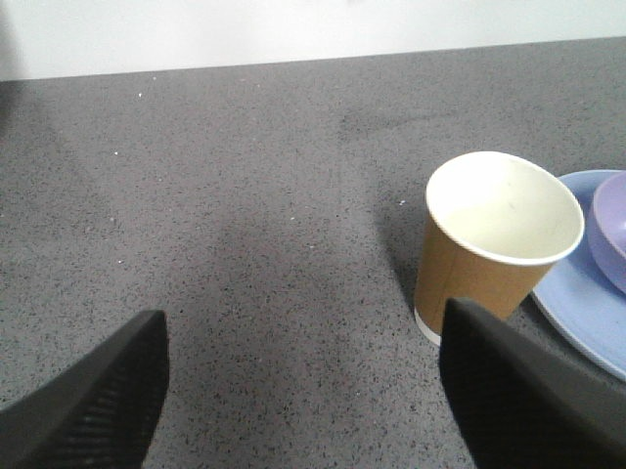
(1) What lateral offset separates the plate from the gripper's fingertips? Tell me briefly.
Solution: My estimate is 8.7 inches to the right.
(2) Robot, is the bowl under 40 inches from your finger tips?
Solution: Yep
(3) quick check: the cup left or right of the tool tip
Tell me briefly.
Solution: It's right for the cup.
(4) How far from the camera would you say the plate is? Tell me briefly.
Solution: Estimated at 14.8 inches.
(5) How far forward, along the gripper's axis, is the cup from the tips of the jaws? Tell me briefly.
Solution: The cup: 7.8 inches.
